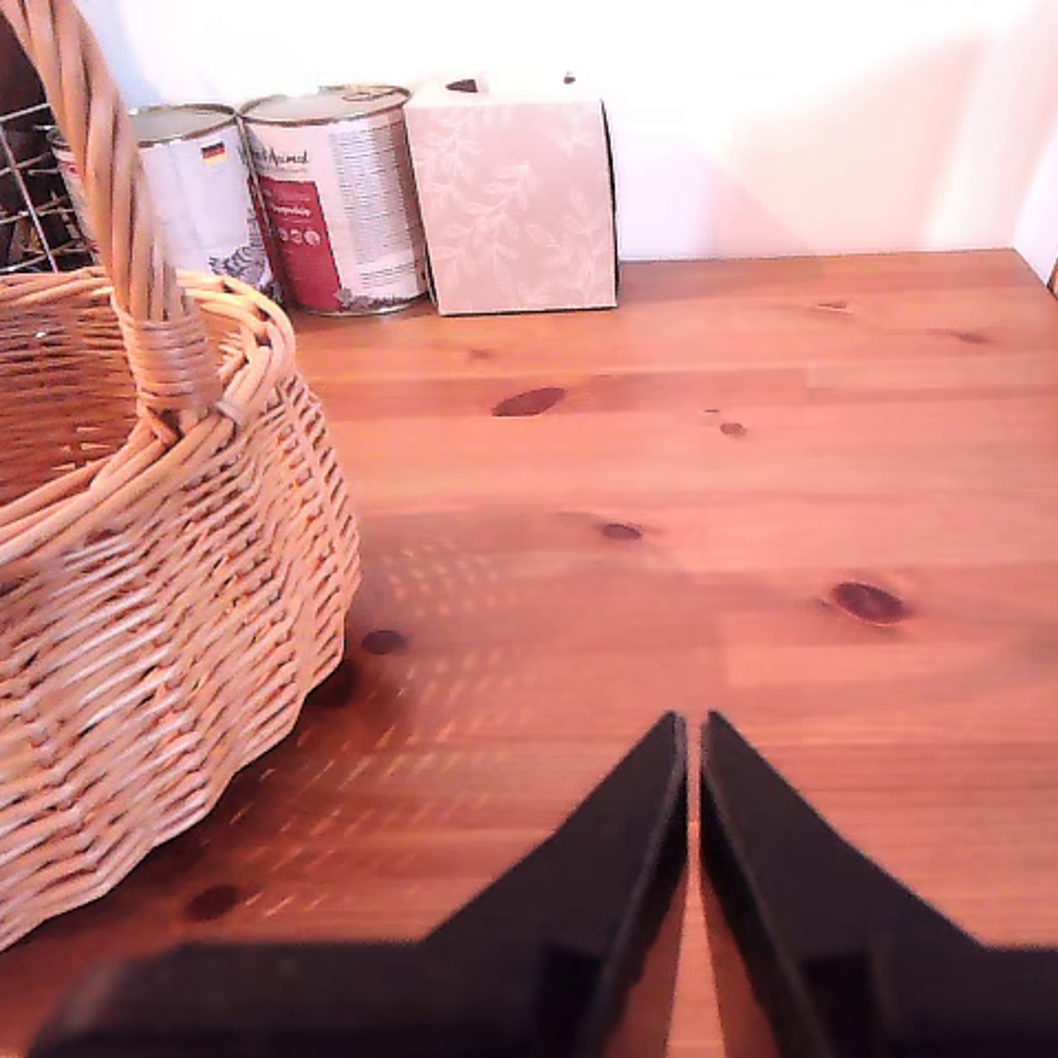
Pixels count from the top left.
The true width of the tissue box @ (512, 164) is 4.4 inches.
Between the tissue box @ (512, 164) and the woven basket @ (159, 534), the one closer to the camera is the woven basket.
